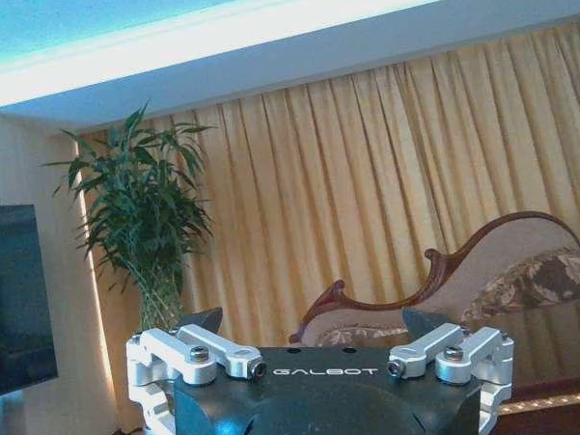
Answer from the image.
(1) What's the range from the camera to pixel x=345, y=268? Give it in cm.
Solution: 273 cm
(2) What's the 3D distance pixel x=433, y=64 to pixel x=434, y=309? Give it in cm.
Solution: 186 cm
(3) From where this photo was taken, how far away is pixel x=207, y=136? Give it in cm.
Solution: 291 cm
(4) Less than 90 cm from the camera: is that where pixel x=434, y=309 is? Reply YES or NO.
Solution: NO
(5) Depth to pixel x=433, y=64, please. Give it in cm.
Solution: 284 cm
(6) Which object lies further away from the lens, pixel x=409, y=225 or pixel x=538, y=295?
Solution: Pixel x=409, y=225
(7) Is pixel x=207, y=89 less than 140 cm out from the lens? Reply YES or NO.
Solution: NO
